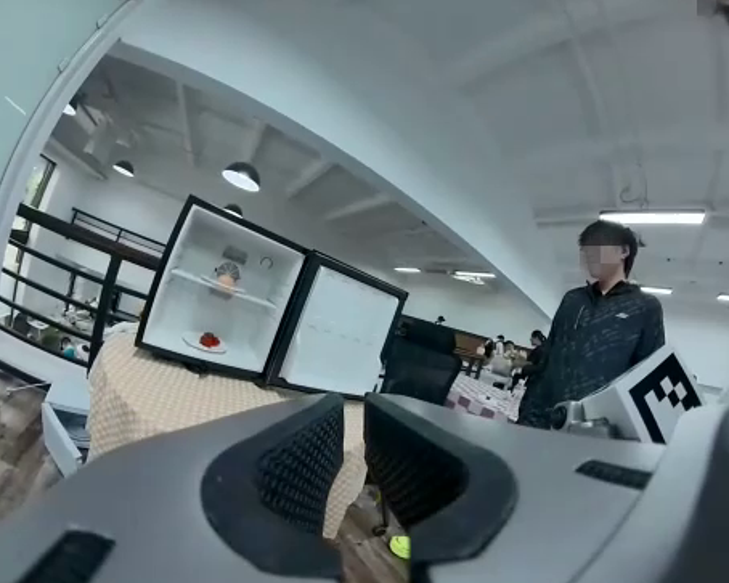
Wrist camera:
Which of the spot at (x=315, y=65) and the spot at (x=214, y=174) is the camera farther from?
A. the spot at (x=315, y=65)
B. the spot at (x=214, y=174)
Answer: B
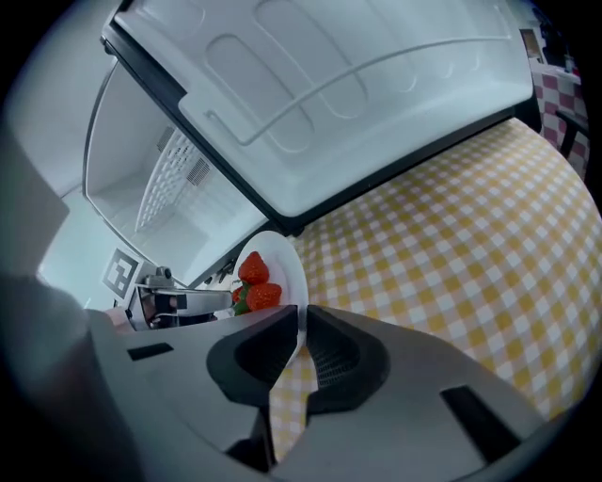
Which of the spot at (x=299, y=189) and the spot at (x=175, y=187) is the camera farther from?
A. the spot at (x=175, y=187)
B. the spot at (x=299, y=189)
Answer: A
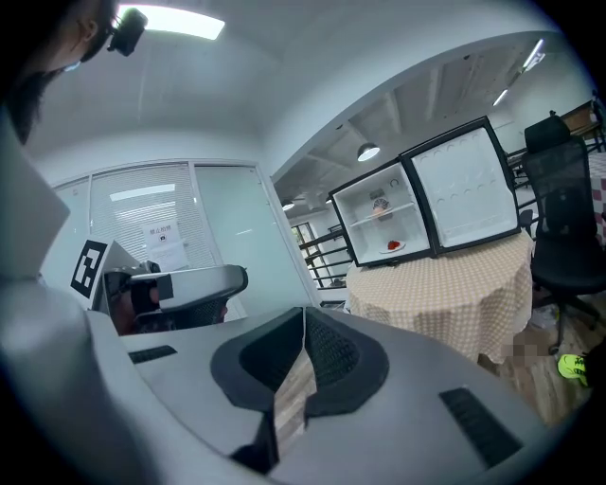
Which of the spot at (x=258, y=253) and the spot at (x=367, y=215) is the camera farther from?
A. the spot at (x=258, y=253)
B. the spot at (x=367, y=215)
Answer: A
